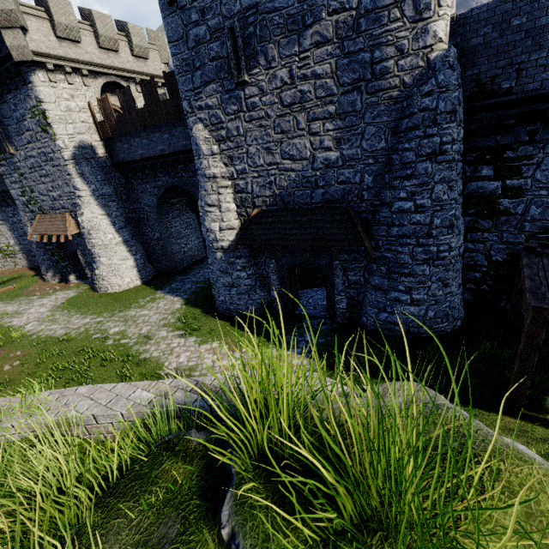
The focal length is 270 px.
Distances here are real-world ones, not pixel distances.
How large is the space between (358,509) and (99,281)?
22.7m

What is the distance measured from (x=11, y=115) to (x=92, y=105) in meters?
5.02

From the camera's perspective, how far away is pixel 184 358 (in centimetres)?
1188

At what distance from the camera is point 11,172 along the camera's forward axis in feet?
67.6

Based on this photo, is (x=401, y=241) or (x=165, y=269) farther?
(x=165, y=269)

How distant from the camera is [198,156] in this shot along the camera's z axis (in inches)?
485

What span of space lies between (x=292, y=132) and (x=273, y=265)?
18.7 ft

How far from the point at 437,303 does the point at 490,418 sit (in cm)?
383

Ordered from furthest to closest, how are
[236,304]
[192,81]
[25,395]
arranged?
[236,304] → [192,81] → [25,395]

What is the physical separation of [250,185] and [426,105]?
6879 mm

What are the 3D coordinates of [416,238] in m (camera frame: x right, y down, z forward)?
(4.76, -1.19, 9.20)

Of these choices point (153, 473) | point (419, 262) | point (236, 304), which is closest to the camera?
point (153, 473)

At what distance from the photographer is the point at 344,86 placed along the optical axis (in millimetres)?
8961

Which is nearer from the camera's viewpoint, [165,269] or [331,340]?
[331,340]

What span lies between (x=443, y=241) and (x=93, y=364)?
15133mm

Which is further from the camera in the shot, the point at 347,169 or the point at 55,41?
the point at 55,41

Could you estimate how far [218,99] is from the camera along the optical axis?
11047mm

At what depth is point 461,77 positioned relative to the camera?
8.73 metres

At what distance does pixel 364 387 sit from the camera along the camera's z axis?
271cm

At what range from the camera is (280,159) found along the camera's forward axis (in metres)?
10.9

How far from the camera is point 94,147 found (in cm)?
1828

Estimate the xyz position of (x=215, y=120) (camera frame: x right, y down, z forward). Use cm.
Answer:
(-246, -644, 1148)

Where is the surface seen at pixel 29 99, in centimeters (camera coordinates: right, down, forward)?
(-1441, -1032, 1616)
